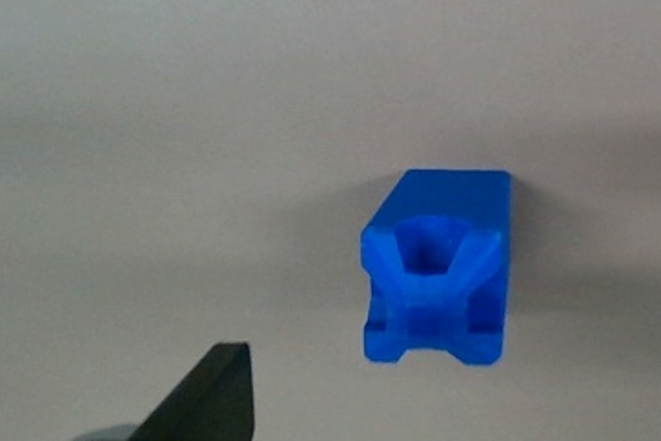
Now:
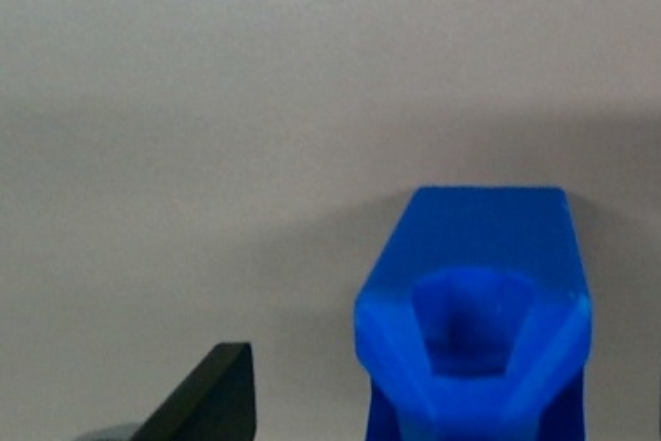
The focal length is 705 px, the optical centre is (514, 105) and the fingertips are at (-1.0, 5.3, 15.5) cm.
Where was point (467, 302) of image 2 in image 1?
[430, 237]
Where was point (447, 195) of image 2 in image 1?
[428, 175]
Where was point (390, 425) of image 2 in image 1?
[380, 303]
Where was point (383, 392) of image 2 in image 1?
[376, 284]
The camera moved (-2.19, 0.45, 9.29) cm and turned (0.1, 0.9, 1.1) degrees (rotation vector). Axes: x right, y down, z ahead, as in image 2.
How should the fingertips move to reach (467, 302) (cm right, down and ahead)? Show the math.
Match in image 1: (430, 237)
Lens distortion: small
Without the rotation = (430, 237) rotated by (-0.1, -0.9, -1.1) degrees = (421, 240)
Disparity in y = 240 - 302 = -62 px
Pixels from centre = 240 - 105 = 135 px
Depth = (focal length × move down - pixels from centre × move ahead) / disparity = (705 × 0.45 - 135 × 9.29) / (-62) = (317.25 - 1254.15) / (-62) = -936.9 / (-62) = 15.1 cm
Right of the camera = (x - centre x) × depth / focal length = (467 - 514) × 15.1 / 705 = -1.0 cm
Down from the camera = (y - centre y) × depth / focal length = (302 - 105) × 15.1 / 705 = 4.2 cm
Offset = (right, down, depth) - fingertips = (-1.0, 4.2, 15.1) - (-1.0, 5.3, 15.5) = (0.0, -1.1, -0.4) cm
Between the fingers? maybe
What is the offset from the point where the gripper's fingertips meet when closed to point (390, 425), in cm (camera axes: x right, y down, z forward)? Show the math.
Match in image 1: (380, 303)
Lens distortion: small
Without the rotation = (380, 303) rotated by (-0.1, -0.9, -1.1) degrees = (372, 308)
Disparity in y = 308 - 425 = -117 px
Pixels from centre = 308 - 105 = 203 px
Depth = (focal length × move down - pixels from centre × move ahead) / disparity = (705 × 0.45 - 203 × 9.29) / (-117) = (317.25 - 1885.87) / (-117) = -1568.62 / (-117) = 13.4 cm
Right of the camera = (x - centre x) × depth / focal length = (390 - 514) × 13.4 / 705 = -2.4 cm
Down from the camera = (y - centre y) × depth / focal length = (425 - 105) × 13.4 / 705 = 6.1 cm
Offset = (right, down, depth) - fingertips = (-2.4, 6.1, 13.4) - (-1.0, 5.3, 15.5) = (-1.4, 0.8, -2.1) cm
Between the fingers? yes
